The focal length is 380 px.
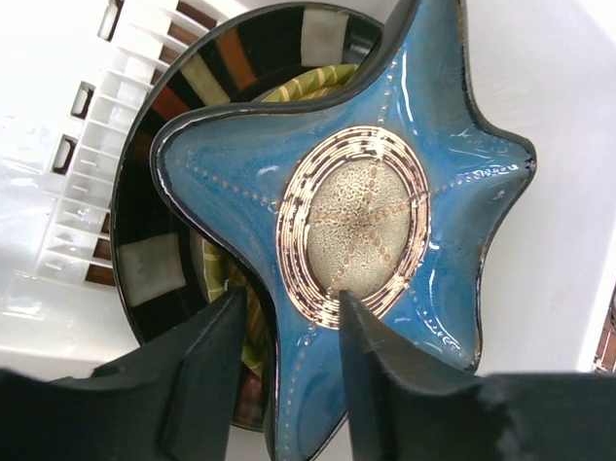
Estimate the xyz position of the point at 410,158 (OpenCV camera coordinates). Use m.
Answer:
(0.054, -0.038, 0.200)

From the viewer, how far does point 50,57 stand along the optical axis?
7.63 inches

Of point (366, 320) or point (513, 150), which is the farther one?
point (513, 150)

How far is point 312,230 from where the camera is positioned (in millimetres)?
178

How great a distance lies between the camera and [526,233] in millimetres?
236

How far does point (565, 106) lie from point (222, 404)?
245 millimetres

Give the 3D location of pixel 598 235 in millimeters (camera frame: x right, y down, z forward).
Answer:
(162, 3, 207)

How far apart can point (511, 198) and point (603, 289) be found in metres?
0.07

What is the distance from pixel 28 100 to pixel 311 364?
192 millimetres

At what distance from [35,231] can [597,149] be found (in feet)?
1.04

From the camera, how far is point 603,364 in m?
0.49

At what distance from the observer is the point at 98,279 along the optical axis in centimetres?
21.5

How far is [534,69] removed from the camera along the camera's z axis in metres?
0.21

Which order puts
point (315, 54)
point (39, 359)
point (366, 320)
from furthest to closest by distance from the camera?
1. point (39, 359)
2. point (315, 54)
3. point (366, 320)

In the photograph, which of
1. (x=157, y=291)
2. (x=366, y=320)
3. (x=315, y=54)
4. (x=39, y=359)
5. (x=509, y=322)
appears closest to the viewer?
(x=366, y=320)

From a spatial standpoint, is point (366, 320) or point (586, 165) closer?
point (366, 320)

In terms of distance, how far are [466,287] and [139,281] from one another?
0.570ft

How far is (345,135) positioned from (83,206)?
0.484 ft

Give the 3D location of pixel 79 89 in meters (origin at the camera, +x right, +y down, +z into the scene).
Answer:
(-0.121, -0.074, 0.201)

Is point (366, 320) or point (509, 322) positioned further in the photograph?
point (509, 322)

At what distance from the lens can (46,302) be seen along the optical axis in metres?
0.20

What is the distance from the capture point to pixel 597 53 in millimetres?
190

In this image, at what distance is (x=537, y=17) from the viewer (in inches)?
7.03
